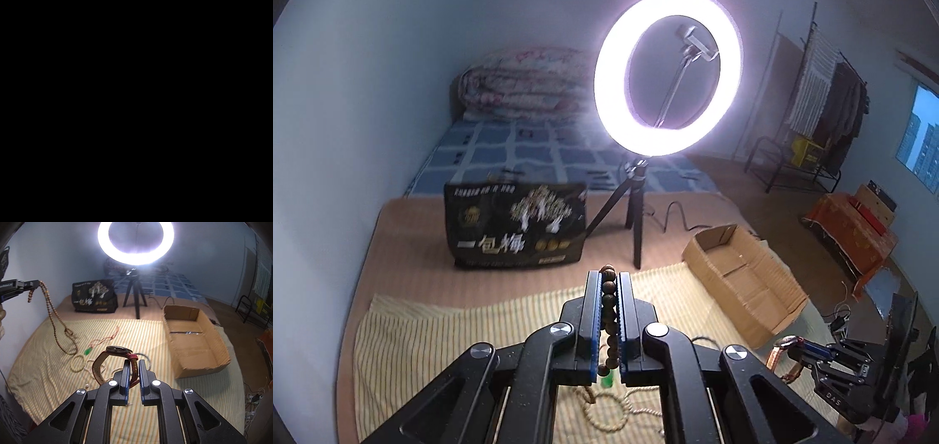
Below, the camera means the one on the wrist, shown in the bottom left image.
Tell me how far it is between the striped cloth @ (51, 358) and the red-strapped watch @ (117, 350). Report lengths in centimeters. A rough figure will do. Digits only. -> 33
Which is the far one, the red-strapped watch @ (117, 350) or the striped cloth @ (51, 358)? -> striped cloth
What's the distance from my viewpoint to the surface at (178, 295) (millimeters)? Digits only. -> 627
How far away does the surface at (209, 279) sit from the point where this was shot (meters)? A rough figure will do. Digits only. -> 1.20
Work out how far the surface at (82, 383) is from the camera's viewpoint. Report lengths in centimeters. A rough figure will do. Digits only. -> 23
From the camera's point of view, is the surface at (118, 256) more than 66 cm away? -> no
